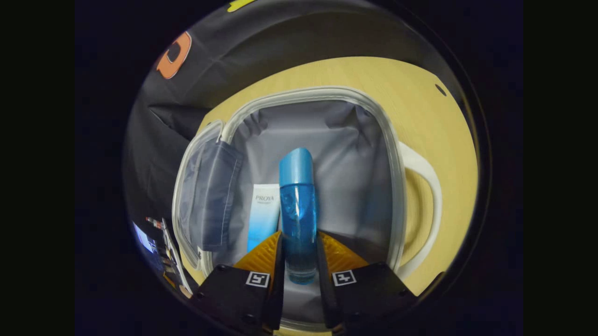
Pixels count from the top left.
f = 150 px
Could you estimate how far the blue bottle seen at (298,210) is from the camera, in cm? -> 13.5 cm or so.
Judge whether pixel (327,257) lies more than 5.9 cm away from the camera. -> Yes.
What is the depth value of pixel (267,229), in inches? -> 6.2 in from the camera.
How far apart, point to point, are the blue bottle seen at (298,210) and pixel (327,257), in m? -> Best guess: 0.055 m.
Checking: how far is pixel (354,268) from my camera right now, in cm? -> Somewhere near 7.8 cm.
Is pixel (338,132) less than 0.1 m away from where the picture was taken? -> No.
